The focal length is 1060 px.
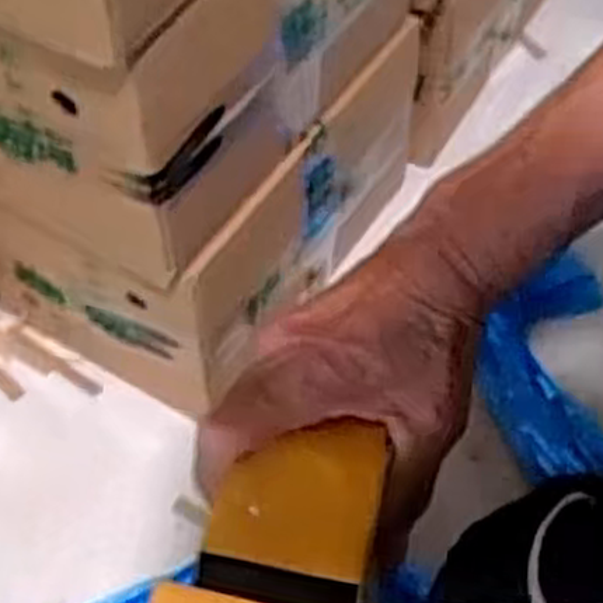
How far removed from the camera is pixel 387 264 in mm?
413

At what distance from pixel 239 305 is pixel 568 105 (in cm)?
35.8

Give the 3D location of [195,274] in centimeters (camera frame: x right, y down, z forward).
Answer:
(-6.6, -1.7, 65.8)

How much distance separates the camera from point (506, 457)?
2.523ft

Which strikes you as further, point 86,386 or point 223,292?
point 86,386

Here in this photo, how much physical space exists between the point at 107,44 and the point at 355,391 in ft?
0.66

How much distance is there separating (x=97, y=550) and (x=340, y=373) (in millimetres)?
396

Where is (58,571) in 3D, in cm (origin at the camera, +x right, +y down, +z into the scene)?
(-16.5, 18.3, 71.5)

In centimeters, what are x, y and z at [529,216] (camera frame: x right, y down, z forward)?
(8.5, -3.2, 39.7)

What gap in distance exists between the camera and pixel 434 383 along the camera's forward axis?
1.296ft

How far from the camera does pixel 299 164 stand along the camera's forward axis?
71.5cm

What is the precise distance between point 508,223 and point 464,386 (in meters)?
0.06

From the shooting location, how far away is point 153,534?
2.402 ft

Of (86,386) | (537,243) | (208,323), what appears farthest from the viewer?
(86,386)

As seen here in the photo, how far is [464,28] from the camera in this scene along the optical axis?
2.836ft

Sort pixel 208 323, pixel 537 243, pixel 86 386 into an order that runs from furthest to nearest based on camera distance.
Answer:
pixel 86 386, pixel 208 323, pixel 537 243

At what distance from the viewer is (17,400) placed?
79.8 centimetres

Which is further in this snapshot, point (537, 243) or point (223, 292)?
point (223, 292)

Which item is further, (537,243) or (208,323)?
(208,323)

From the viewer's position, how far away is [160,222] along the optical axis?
589 mm

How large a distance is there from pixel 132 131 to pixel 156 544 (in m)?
0.32

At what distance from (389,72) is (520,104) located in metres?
0.27

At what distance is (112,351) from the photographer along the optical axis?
81.8 centimetres
